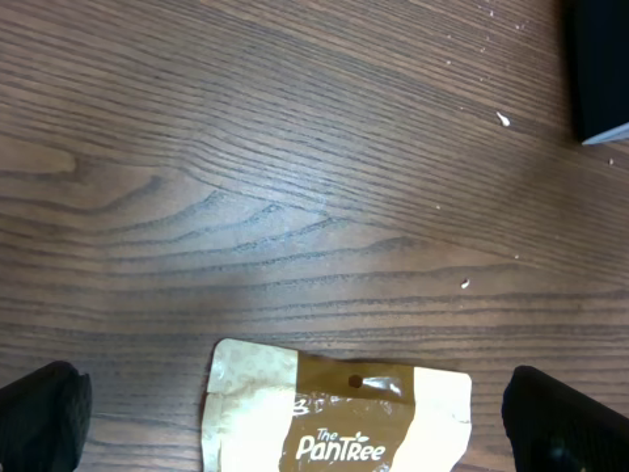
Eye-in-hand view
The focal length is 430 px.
depth of the point at (627, 249)
12.5 inches.
Relative to the camera, is the point at (222, 59) farther off than the point at (486, 147)? Yes or no?
No.
What's the distance from my viewpoint to the point at (556, 236)?
11.6 inches.
Need depth of the point at (429, 206) from the camera.
10.2 inches.
I want to know how far the point at (354, 214) is from the camera.
9.6 inches.
